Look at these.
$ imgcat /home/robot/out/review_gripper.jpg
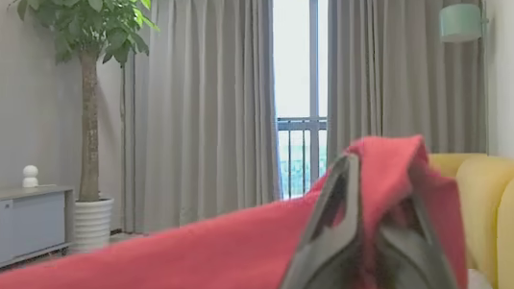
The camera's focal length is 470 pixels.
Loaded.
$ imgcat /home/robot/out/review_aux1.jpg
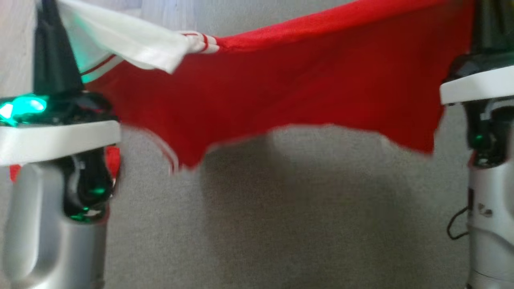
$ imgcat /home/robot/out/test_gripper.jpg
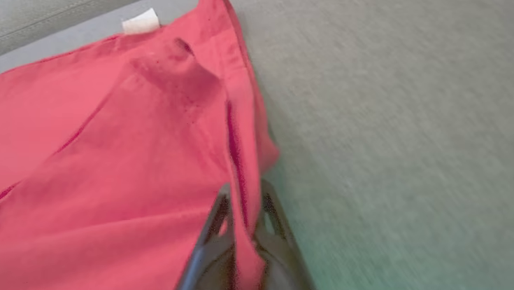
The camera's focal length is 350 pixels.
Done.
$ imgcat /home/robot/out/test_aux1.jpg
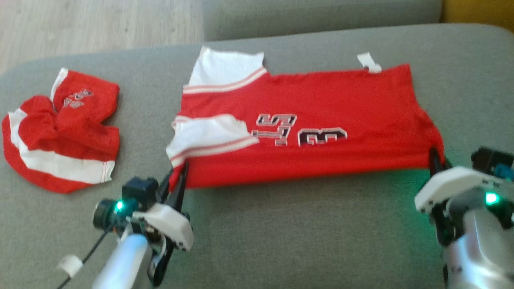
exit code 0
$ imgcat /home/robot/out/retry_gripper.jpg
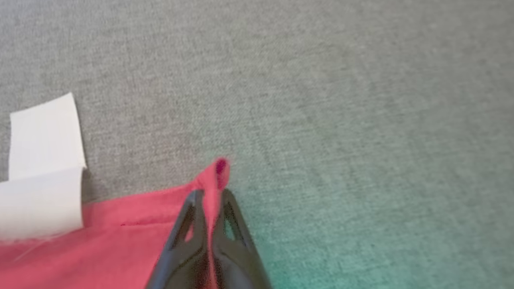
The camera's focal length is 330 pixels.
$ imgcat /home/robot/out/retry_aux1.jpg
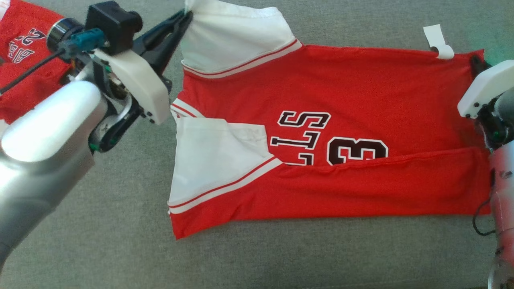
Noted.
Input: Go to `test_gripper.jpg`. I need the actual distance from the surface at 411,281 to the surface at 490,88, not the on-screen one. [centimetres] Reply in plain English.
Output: Somewhere around 11 cm.
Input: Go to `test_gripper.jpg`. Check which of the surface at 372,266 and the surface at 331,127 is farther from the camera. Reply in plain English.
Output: The surface at 331,127 is further.
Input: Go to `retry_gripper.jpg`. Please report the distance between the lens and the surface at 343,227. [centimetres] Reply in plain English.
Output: The surface at 343,227 sits about 11 cm away.
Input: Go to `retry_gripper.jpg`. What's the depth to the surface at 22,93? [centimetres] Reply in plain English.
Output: Close to 12 cm.
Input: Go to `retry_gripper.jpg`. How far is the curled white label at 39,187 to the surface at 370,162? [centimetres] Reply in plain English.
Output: Around 11 cm.
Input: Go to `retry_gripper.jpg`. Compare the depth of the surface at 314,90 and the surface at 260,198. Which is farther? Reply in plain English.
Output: The surface at 314,90, I'd say.
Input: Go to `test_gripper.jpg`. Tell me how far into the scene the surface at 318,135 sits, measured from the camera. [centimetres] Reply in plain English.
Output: I'd say 17 cm.
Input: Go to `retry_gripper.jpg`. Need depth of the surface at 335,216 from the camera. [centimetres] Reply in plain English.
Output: It's 11 cm away.
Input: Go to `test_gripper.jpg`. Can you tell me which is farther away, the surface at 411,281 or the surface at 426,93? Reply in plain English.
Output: The surface at 426,93 is deeper.
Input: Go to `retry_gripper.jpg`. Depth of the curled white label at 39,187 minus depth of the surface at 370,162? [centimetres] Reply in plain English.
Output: Looks like -3 cm.
